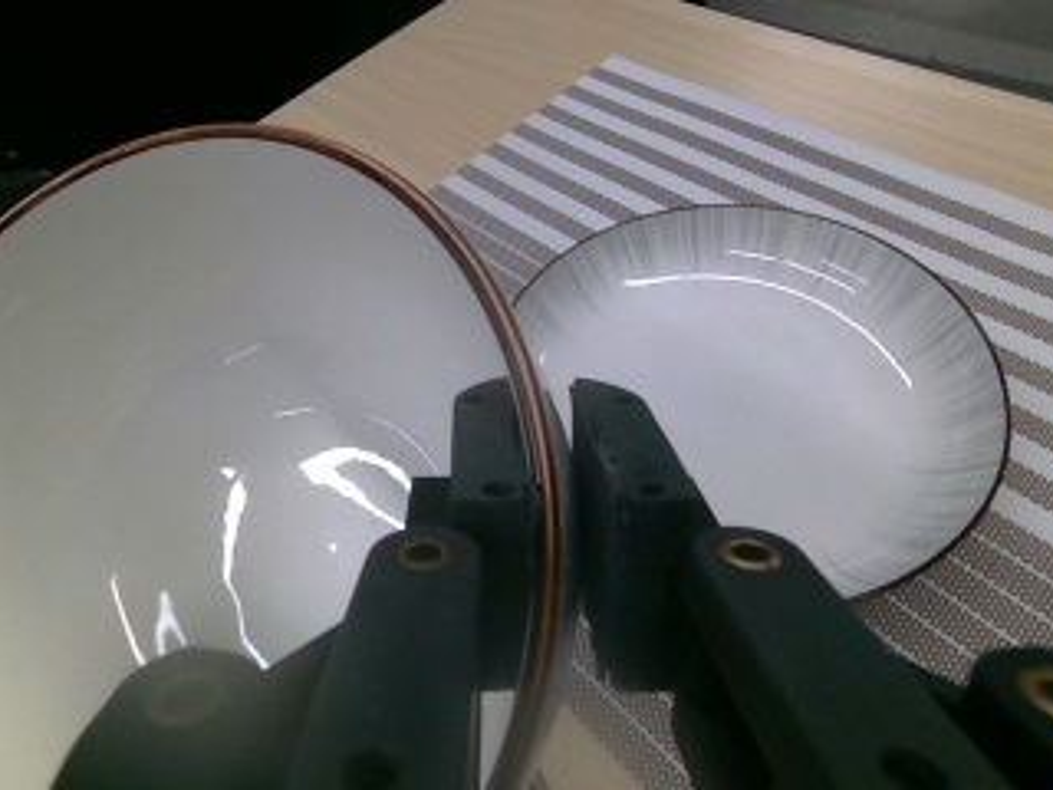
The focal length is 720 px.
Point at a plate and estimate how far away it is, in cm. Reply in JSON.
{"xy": [797, 347], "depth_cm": 29.7}
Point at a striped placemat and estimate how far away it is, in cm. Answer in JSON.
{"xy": [643, 143], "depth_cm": 39.6}
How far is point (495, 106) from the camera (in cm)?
44.4
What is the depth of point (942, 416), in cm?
25.3
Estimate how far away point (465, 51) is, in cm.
48.9
